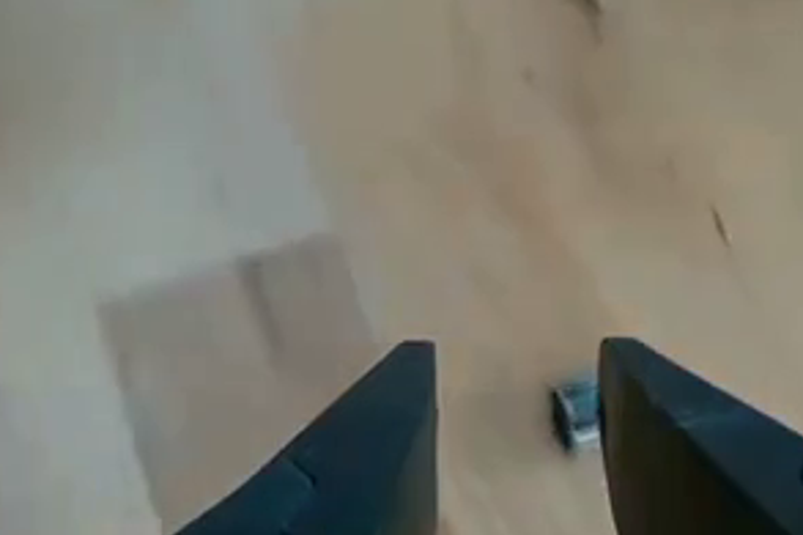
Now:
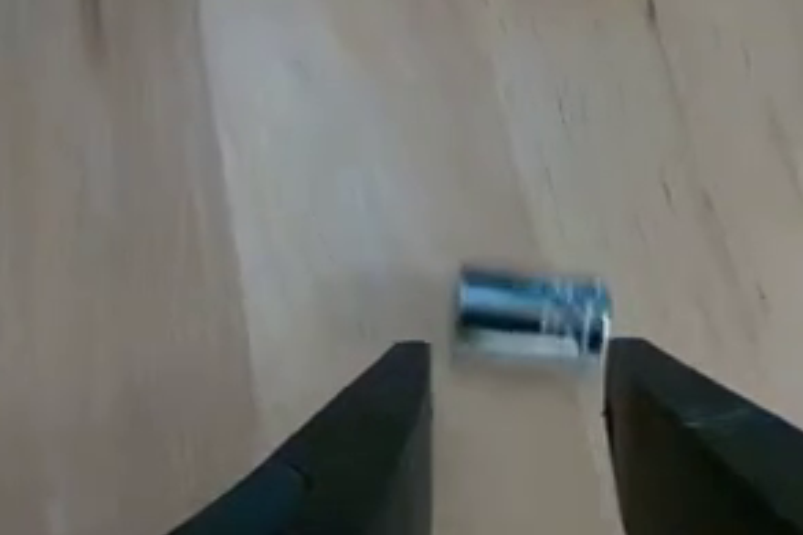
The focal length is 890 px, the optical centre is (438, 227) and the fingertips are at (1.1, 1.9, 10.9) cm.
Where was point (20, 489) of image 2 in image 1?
out of view
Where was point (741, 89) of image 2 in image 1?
[798, 278]
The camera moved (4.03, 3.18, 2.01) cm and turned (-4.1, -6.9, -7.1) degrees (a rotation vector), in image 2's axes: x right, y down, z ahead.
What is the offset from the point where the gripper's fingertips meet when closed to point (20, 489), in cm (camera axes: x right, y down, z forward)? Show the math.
Match in image 1: out of view, so can't triangulate
Estimated depth ≈ 11.7 cm
Right of the camera = (x − centre x) × depth ÷ focal length = (20 − 438) × 11.7 ÷ 890 = -5.5 cm
Down from the camera = (y − centre y) × depth ÷ focal length = (489 − 227) × 11.7 ÷ 890 = 3.4 cm
Offset = (right, down, depth) − fingertips = (-5.5, 3.4, 11.7) − (1.1, 1.9, 10.9) = (-6.6, 1.5, 0.8) cm
Between the fingers? no
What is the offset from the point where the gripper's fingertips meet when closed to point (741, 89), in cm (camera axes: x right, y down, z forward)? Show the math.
Match in image 1: (798, 278)
Lens distortion: small
Corrected for the turn = (798, 278) rotated by (4.1, 6.9, 7.1) degrees = (922, 269)
Shift in x = 922 − 741 = 181 px
Pixels from centre = 922 − 438 = 484 px
Depth = (focal length × move right − pixels from centre × move ahead) ÷ shift = (890 × 4.03 − 484 × 2.01) ÷ 181 = (3586.7 − 972.84) ÷ 181 = 2613.86 ÷ 181 = 14.4 cm
Right of the camera = (x − centre x) × depth ÷ focal length = (741 − 438) × 14.4 ÷ 890 = 4.9 cm
Down from the camera = (y − centre y) × depth ÷ focal length = (89 − 227) × 14.4 ÷ 890 = -2.2 cm
Offset = (right, down, depth) − fingertips = (4.9, -2.2, 14.4) − (1.1, 1.9, 10.9) = (3.8, -4.1, 3.5) cm
Between the fingers? no
